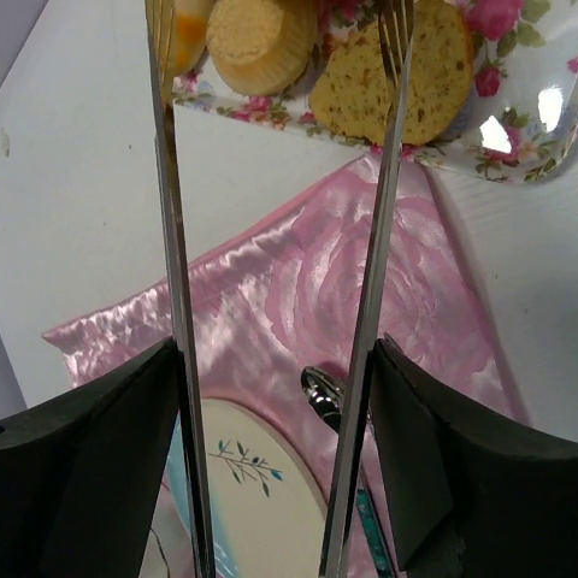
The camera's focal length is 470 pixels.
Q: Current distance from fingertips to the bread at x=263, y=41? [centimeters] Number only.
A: 18.5
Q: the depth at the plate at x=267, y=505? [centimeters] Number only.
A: 40.2
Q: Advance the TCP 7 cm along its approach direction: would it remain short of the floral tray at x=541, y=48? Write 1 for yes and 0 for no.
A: 1
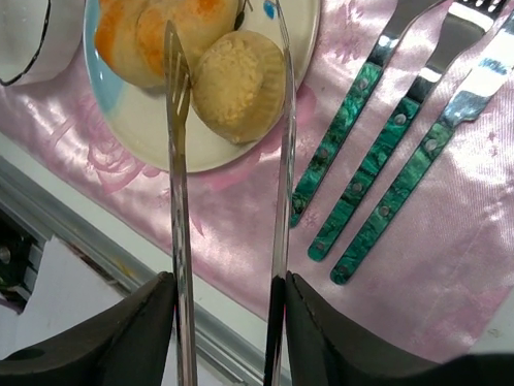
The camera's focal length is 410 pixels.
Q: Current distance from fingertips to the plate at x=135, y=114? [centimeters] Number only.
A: 23.6
